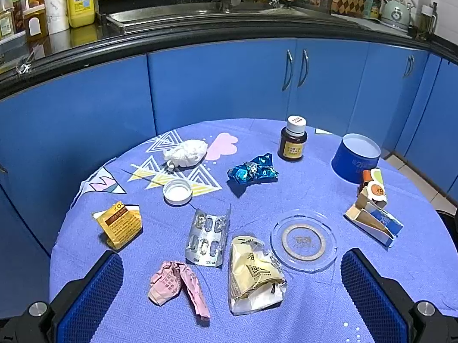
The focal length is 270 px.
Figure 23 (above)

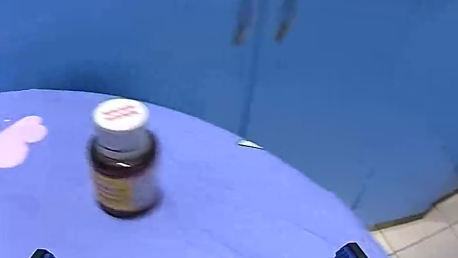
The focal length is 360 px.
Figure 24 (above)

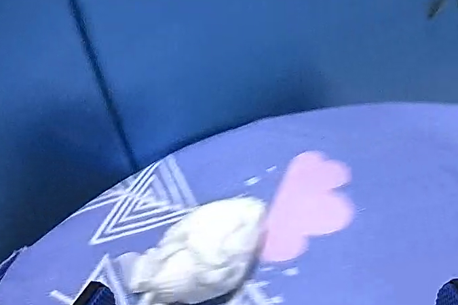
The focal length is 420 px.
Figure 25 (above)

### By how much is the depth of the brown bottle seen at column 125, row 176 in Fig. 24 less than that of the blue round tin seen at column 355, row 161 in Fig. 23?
0.178m.

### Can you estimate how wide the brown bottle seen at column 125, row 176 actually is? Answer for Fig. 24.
0.041m.

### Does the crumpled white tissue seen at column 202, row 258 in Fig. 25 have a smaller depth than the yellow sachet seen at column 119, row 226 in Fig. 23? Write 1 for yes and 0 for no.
1

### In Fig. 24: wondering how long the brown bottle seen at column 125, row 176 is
0.075m.

